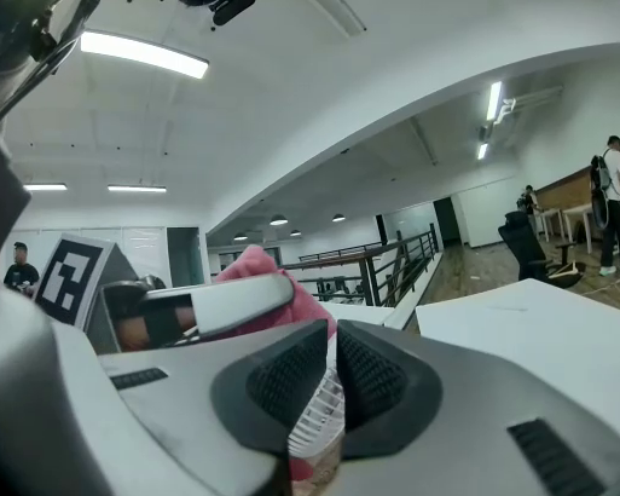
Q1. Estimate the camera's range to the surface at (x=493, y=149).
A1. 323.7 cm

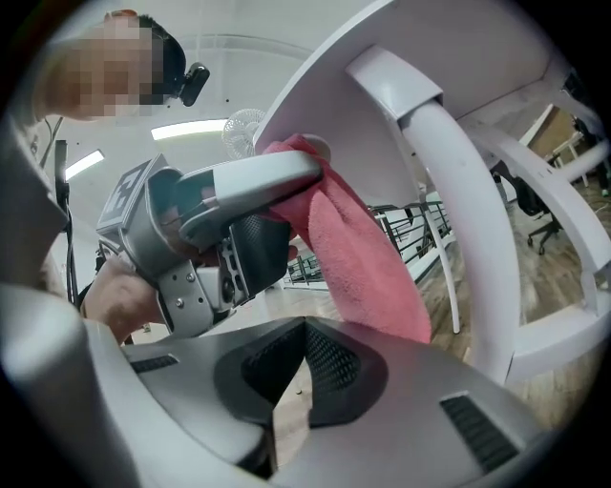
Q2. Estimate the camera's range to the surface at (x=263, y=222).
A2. 13.1 cm

